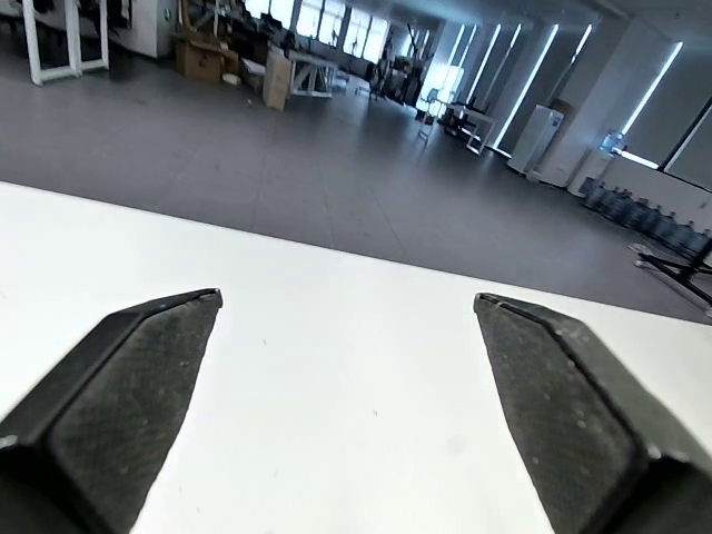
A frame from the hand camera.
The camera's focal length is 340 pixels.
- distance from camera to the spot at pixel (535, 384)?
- Approx. 6.9 centimetres.
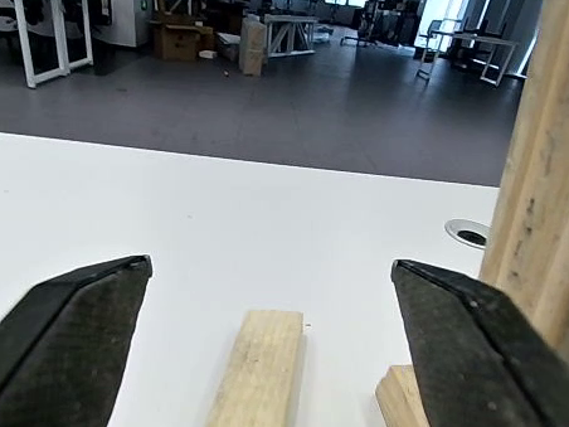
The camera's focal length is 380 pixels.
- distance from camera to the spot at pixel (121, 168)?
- Approx. 42.2 centimetres.
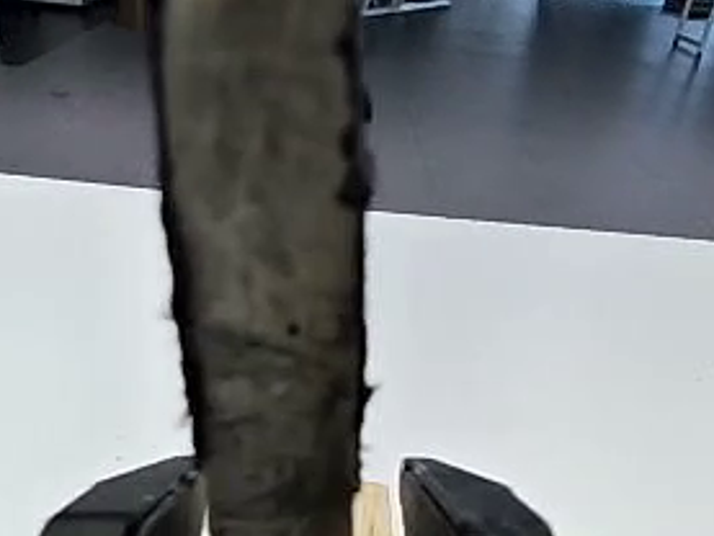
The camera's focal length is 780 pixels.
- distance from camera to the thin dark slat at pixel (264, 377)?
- Approx. 5.9 centimetres.
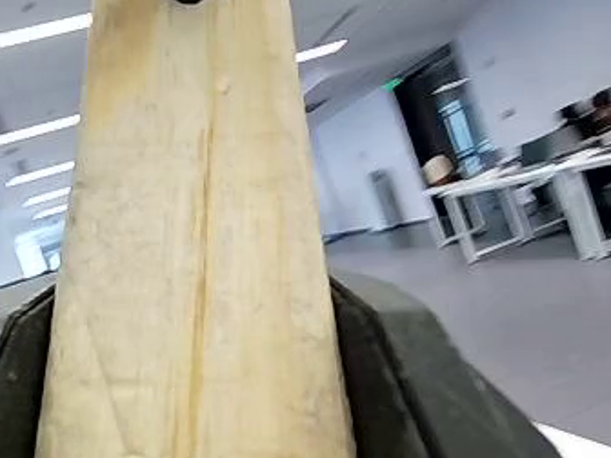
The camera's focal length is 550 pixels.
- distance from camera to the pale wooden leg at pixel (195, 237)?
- Approx. 8.0 centimetres.
